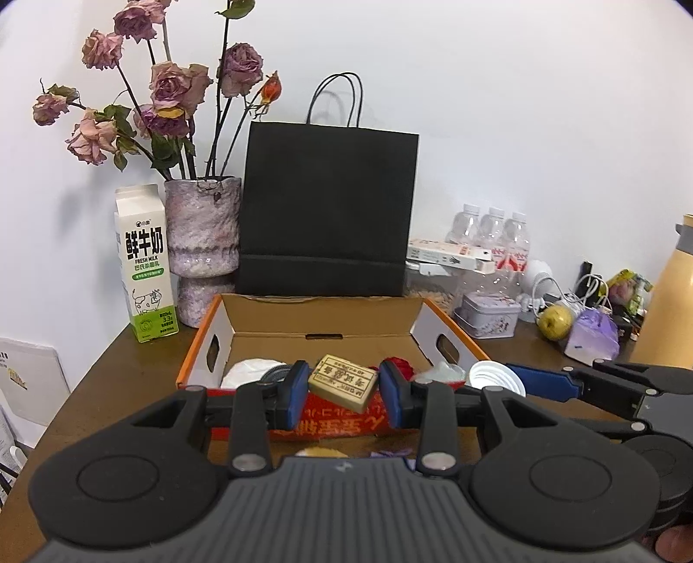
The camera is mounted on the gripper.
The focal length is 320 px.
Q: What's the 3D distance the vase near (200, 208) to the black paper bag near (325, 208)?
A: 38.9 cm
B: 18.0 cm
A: B: 18.0 cm
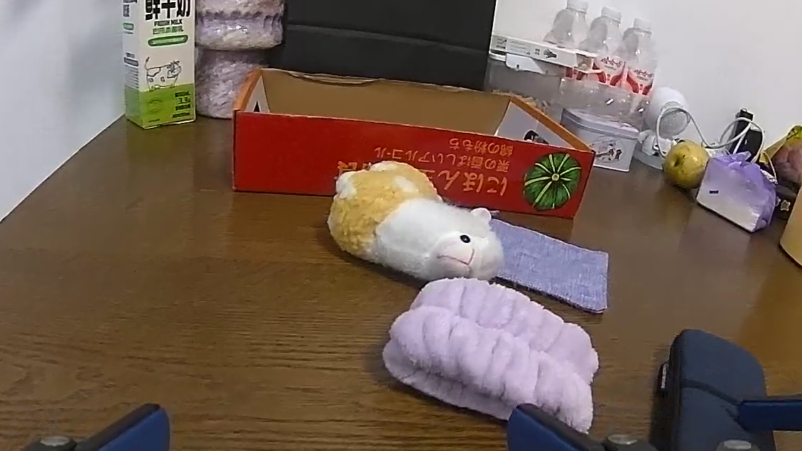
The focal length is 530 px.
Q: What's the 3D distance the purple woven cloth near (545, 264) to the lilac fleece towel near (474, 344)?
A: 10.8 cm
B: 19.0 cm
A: B: 19.0 cm
